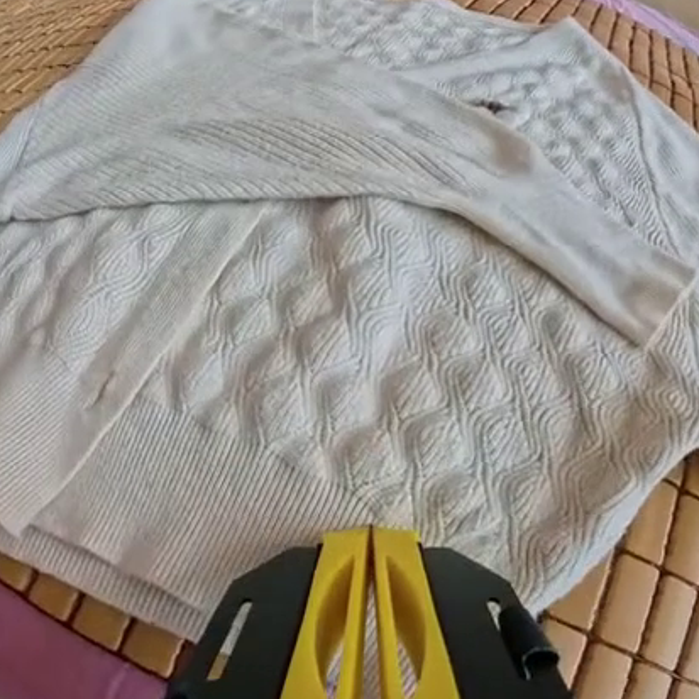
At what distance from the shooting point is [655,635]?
15.8 cm

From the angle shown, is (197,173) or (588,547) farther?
(197,173)

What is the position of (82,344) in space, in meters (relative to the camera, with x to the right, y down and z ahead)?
(-0.122, -0.010, 0.206)

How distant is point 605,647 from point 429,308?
0.567ft

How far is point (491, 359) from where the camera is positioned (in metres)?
0.217

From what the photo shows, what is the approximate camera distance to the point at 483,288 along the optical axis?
0.785 feet

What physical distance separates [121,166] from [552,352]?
26.5cm

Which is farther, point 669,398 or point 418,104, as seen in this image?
point 418,104

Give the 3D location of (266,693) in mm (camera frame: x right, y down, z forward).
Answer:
(-14, 53, 61)

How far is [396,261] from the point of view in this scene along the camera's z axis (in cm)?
24.0

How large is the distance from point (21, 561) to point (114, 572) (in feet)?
0.161

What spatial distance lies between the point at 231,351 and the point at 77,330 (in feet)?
0.246

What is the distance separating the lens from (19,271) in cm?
23.9

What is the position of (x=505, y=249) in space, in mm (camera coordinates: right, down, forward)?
(81, -57, 255)

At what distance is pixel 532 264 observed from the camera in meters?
0.250

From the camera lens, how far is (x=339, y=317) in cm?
22.1

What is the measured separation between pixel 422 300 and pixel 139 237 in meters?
0.146

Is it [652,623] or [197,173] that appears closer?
[652,623]

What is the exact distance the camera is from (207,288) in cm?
22.7

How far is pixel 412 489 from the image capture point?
0.597 feet

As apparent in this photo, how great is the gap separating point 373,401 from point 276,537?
0.227ft
